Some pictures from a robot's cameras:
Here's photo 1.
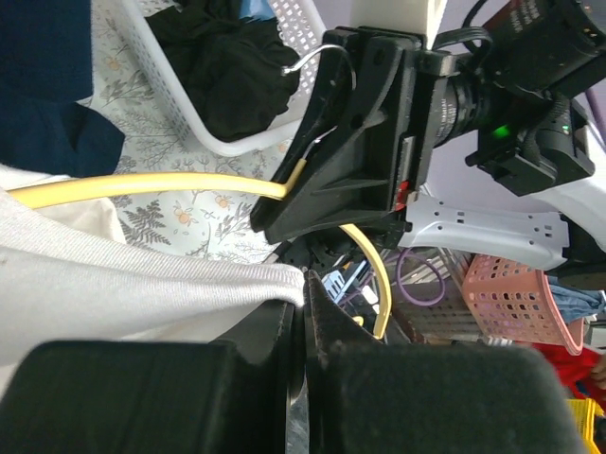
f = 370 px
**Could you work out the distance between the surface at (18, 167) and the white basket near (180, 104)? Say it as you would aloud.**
six inches

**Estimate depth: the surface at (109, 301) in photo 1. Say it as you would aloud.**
five inches

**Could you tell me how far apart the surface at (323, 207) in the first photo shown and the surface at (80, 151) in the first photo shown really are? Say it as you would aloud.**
eleven inches

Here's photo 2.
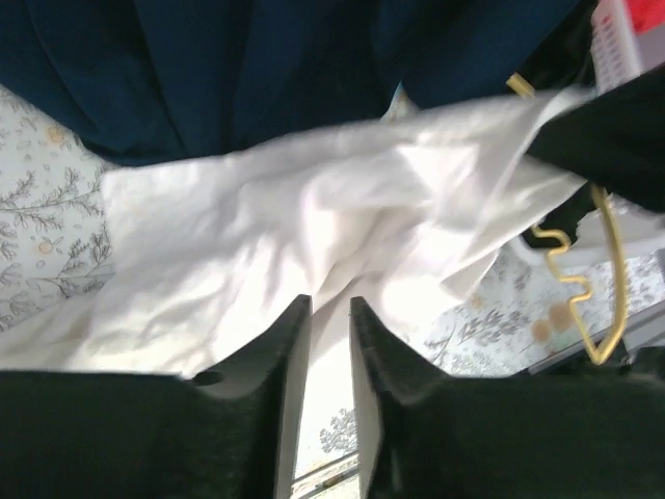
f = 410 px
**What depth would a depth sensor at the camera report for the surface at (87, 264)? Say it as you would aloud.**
thirteen inches

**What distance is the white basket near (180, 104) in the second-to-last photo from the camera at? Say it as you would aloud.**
fourteen inches

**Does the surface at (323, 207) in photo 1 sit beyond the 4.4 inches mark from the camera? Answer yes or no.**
yes

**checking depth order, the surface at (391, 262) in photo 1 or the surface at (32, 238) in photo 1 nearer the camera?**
the surface at (32, 238) in photo 1

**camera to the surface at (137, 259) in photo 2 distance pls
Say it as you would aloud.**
fourteen inches

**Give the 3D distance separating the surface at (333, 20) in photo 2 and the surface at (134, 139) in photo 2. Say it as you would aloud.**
eight inches

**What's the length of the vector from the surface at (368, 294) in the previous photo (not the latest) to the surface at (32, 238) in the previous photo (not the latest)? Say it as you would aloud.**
twenty-one inches

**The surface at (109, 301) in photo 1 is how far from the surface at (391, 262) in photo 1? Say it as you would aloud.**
twenty-three inches

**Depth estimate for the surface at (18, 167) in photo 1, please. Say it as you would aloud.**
thirteen inches

